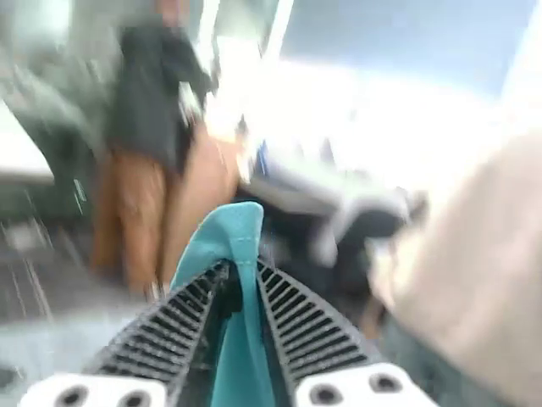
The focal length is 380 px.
Operator: 0.2 m — is the point at [304, 314] closer than that to the camera? Write 1 for yes and 0 for no.
Robot: 1
Operator: I'm trying to figure out if the point at [119, 105] or the point at [472, 73] is closer to the camera. Which?
Robot: The point at [119, 105]
Operator: which of the point at [312, 131] and the point at [32, 125] does the camera see from farther away
Robot: The point at [312, 131]
Operator: Work out how far the point at [87, 154] is from the camera's viewpoint.
Robot: 2.22 m
Operator: What's the range from the camera to the point at [375, 52]?
Robot: 2.37 m
Operator: how far between the point at [375, 52] and the point at [312, 131]
Robot: 0.62 m
